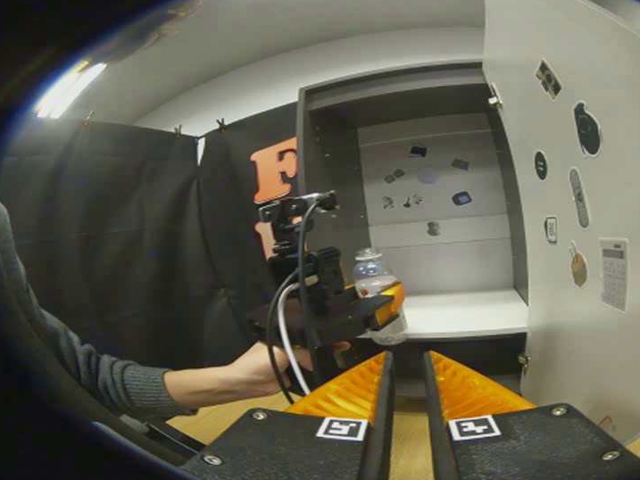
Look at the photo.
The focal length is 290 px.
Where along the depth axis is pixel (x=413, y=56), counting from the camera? 139.1 centimeters
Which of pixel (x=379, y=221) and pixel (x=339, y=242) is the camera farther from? pixel (x=379, y=221)
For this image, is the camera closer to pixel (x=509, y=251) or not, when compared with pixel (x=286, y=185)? yes
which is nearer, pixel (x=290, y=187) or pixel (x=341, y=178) pixel (x=341, y=178)
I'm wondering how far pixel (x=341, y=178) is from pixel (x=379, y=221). 24.8 centimeters
